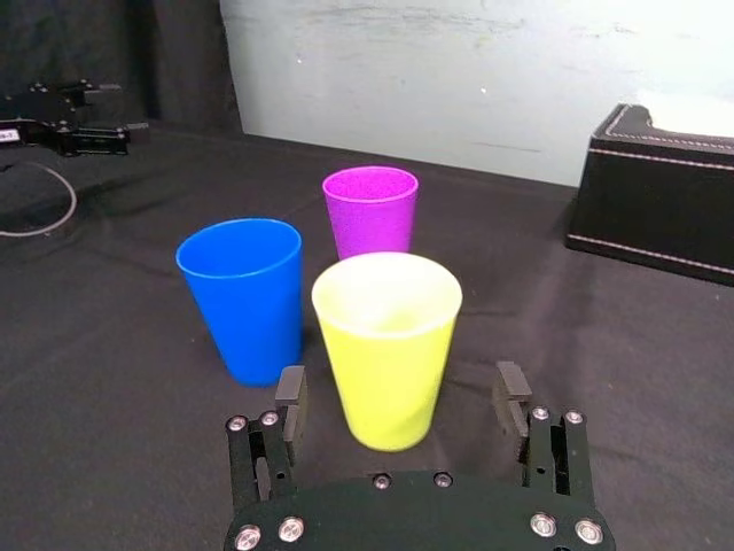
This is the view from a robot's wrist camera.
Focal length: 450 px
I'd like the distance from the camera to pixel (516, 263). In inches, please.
14.4 in
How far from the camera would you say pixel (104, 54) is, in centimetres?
79.5 cm
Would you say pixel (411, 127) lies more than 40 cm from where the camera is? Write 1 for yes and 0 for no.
1
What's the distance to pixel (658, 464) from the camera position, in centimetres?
21.0 cm
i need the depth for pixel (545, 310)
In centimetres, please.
31.3 cm
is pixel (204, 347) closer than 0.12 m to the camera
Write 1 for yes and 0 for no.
0
